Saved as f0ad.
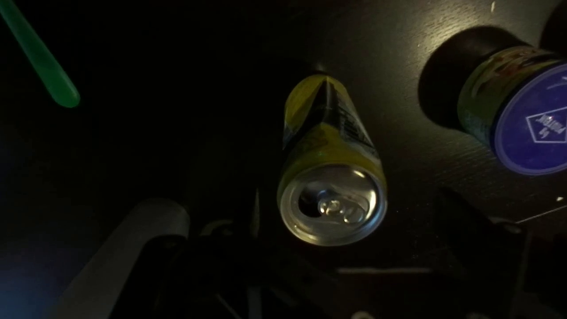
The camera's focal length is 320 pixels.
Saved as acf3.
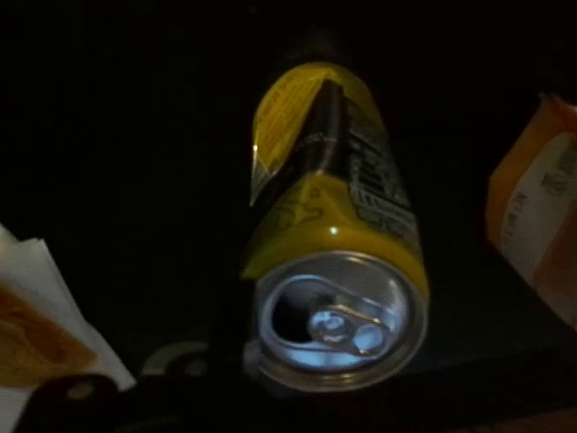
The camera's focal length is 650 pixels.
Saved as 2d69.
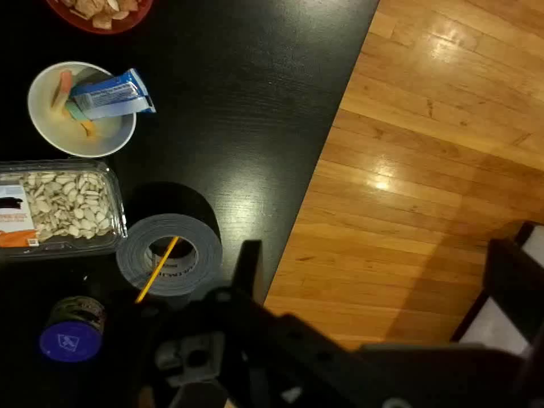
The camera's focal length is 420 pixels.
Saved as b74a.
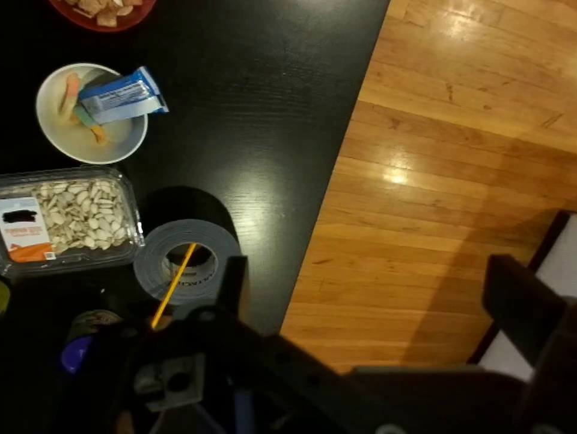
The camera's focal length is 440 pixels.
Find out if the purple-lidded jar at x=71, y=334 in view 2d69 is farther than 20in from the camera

Yep

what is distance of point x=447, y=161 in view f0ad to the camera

About 12.5in from the camera.

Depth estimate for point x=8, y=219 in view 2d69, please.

About 21.6in from the camera.

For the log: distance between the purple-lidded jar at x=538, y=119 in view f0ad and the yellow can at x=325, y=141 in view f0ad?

6.9in or so.

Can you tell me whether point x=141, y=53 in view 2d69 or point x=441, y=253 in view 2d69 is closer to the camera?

Looks like point x=141, y=53 in view 2d69.

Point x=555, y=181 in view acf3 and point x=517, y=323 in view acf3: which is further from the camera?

Point x=517, y=323 in view acf3 is further.

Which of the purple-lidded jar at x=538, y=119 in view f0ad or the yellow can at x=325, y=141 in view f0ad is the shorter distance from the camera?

The yellow can is closer.

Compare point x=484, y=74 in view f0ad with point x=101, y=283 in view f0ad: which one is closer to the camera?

Point x=101, y=283 in view f0ad is nearer the lens.

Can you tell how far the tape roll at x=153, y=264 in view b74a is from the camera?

About 24.6in.

